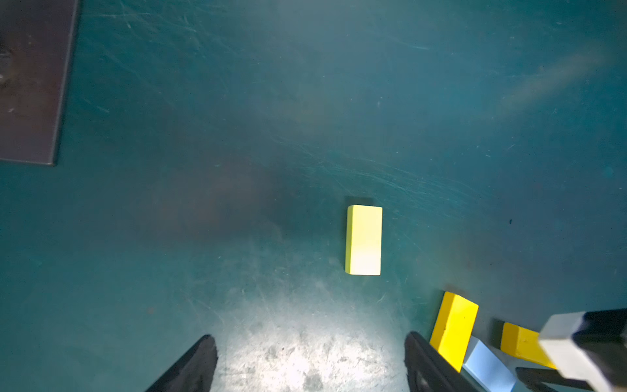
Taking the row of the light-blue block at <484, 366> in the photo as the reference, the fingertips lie above it.
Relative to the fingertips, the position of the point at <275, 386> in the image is lower.
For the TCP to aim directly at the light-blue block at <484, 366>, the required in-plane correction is 17.7 cm right and 14.6 cm down.
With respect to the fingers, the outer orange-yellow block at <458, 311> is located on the right.
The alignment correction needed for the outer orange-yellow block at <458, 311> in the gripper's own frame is 14.6 cm right and 9.3 cm down.
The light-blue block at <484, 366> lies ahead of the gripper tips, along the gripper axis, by 6.8 cm.
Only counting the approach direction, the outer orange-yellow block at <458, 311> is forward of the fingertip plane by 8.8 cm.
